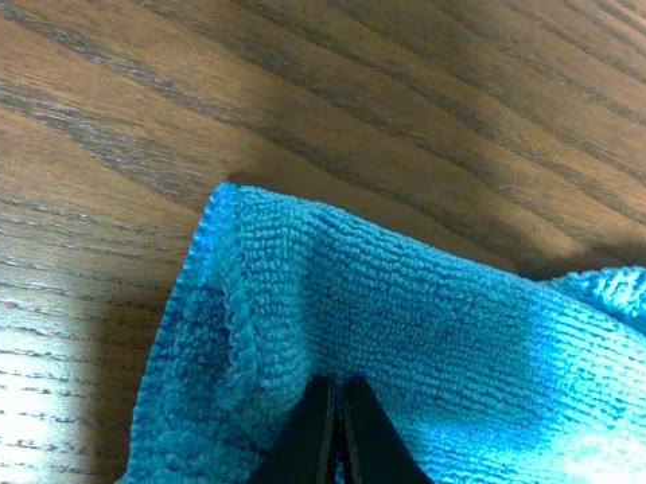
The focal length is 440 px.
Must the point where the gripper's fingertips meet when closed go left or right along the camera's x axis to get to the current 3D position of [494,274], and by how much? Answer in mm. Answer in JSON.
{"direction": "right", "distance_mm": 40}

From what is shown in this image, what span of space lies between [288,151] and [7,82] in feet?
0.174

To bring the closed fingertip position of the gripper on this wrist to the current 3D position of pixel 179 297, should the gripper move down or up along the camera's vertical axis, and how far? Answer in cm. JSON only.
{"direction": "up", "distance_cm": 2.3}

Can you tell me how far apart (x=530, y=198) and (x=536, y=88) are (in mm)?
30

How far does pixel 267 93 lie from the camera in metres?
0.094

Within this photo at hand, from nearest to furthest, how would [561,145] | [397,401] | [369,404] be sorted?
[369,404]
[397,401]
[561,145]

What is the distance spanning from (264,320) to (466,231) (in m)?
0.057

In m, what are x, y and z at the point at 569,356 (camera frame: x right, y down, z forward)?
(0.062, 0.029, 0.107)

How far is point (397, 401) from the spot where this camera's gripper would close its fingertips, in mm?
16

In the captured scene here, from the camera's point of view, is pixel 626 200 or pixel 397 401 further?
pixel 626 200

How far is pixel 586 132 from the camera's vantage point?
122mm

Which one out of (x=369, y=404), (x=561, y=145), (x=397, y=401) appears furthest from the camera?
(x=561, y=145)

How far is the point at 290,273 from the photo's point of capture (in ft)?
0.298

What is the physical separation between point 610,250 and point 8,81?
0.153 meters

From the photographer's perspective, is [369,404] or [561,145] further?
[561,145]

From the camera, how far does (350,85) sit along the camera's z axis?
0.327 feet

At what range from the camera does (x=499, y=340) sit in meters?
0.103

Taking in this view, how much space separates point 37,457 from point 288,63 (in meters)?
0.093

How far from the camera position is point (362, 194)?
0.102m

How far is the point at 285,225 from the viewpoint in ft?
0.295

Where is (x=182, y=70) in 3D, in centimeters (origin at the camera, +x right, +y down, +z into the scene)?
(-2.8, -3.5, 8.8)

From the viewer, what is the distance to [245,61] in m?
0.092

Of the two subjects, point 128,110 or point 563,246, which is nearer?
point 128,110

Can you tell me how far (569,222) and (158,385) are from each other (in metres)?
0.113

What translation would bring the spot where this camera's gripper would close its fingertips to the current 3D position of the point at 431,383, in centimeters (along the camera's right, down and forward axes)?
(2.4, -0.2, 0.4)

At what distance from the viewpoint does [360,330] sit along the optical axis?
96 mm

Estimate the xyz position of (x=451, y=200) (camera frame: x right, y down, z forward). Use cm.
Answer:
(3.2, -1.0, 10.9)
